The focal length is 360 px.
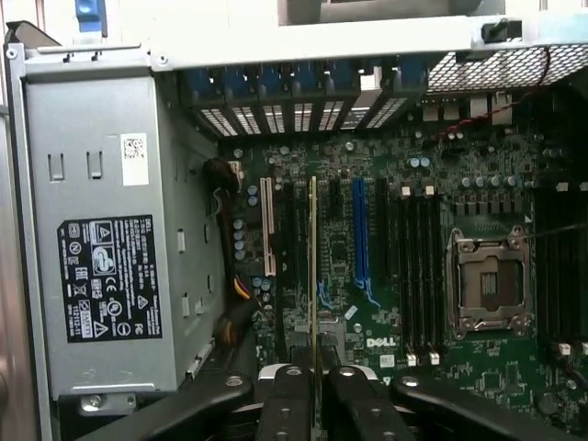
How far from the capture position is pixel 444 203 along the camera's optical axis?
327mm

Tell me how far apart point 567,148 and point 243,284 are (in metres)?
0.314

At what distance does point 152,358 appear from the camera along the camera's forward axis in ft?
0.617

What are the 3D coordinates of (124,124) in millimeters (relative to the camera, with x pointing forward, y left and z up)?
(182, 85, 51)

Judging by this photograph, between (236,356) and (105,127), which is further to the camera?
(236,356)

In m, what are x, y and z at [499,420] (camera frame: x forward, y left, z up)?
(0.079, -0.045, -0.043)

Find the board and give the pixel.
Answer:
[477,386]

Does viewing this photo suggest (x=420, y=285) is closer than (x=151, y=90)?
No

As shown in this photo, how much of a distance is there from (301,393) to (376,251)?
0.249 meters

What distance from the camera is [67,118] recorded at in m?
0.181

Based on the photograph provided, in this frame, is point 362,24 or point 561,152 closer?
point 362,24

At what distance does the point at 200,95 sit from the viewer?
21.8cm

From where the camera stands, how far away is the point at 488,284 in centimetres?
32.7

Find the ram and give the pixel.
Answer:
(313,266)

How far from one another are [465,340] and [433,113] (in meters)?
0.207

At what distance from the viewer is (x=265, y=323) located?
1.095ft

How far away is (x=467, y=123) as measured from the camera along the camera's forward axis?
1.052 ft

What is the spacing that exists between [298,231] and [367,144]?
100 mm

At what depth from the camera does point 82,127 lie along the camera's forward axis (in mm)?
181
